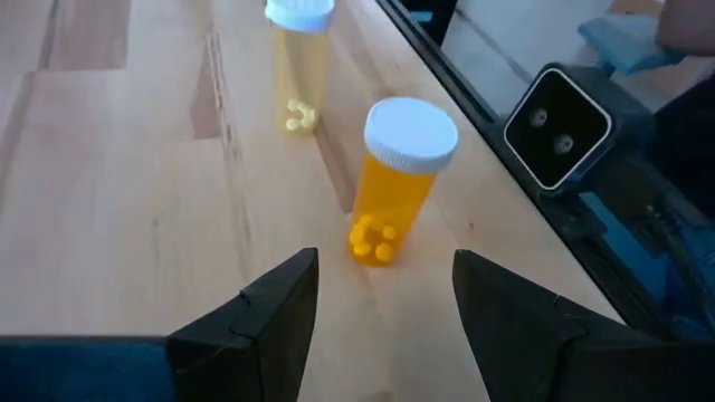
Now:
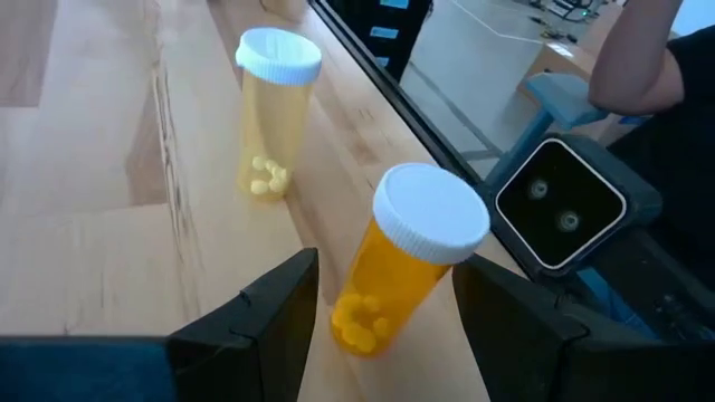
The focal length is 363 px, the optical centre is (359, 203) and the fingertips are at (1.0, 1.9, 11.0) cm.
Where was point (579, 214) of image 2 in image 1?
[573, 137]
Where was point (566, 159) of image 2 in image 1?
[563, 86]
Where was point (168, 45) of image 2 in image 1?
[220, 12]
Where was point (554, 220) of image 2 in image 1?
[553, 145]
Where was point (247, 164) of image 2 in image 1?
[283, 106]
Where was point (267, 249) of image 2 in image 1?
[298, 173]
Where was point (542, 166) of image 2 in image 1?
[542, 96]
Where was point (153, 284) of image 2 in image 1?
[211, 194]
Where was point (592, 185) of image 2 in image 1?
[584, 109]
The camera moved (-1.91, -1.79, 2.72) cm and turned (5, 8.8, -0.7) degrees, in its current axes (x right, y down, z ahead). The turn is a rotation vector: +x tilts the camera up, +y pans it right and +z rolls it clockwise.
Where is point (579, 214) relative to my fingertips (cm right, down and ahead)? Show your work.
Match in image 1: (573, 137)
Lens distortion: small
Corrected for the turn = (573, 137) rotated by (-5, -8.8, 0.7) degrees = (502, 175)
Shift in x = 502 − 579 = -77 px
Pixels from centre = 502 − 359 = 143 px
Depth = (focal length × move right − pixels from centre × move ahead) ÷ shift = (363 × (-1.91) − 143 × 2.72) ÷ (-77) = (-693.33 − 388.96) ÷ (-77) = -1082.29 ÷ (-77) = 14.1 cm
Right of the camera = (x − centre x) × depth ÷ focal length = (579 − 359) × 14.1 ÷ 363 = 8.5 cm
Down from the camera = (y − centre y) × depth ÷ focal length = (214 − 203) × 14.1 ÷ 363 = 0.4 cm
Offset = (right, down, depth) − fingertips = (8.5, 0.4, 14.1) − (1.0, 1.9, 11.0) = (7.5, -1.5, 3.1) cm
Between the fingers? no
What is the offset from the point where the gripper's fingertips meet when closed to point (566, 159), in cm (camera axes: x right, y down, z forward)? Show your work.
Match in image 1: (563, 86)
Lens distortion: small
Corrected for the turn = (563, 86) rotated by (-5, -8.8, 0.7) degrees = (492, 129)
Shift in x = 492 − 566 = -74 px
Pixels from centre = 492 − 359 = 133 px
Depth = (focal length × move right − pixels from centre × move ahead) ÷ shift = (363 × (-1.91) − 133 × 2.72) ÷ (-74) = (-693.33 − 361.76) ÷ (-74) = -1055.09 ÷ (-74) = 14.3 cm
Right of the camera = (x − centre x) × depth ÷ focal length = (566 − 359) × 14.3 ÷ 363 = 8.2 cm
Down from the camera = (y − centre y) × depth ÷ focal length = (159 − 203) × 14.3 ÷ 363 = -1.7 cm
Offset = (right, down, depth) − fingertips = (8.2, -1.7, 14.3) − (1.0, 1.9, 11.0) = (7.2, -3.6, 3.3) cm
Between the fingers? no
